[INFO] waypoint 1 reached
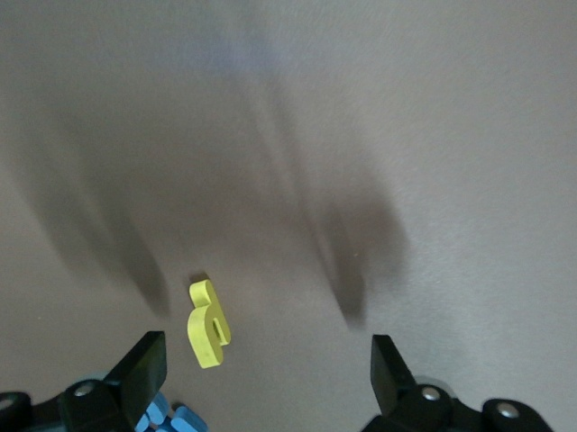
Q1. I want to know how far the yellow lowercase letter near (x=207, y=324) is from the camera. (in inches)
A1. 6.0 inches

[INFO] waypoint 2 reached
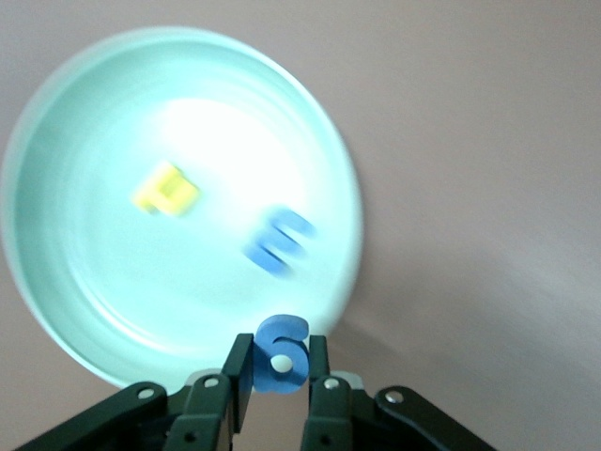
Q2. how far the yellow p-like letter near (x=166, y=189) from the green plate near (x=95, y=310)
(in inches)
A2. 3.4 inches

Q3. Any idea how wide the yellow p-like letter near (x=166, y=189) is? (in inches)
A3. 1.2 inches

